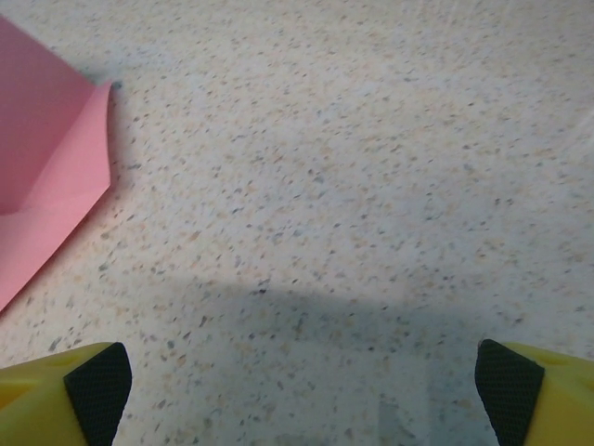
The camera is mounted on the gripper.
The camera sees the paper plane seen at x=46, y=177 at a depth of 19.1 cm.
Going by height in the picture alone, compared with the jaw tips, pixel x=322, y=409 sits lower.
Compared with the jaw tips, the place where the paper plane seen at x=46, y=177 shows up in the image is higher.
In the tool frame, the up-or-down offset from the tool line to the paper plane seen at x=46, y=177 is 1.1 cm up.
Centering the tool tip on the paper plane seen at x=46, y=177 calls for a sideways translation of 13.6 cm to the left.
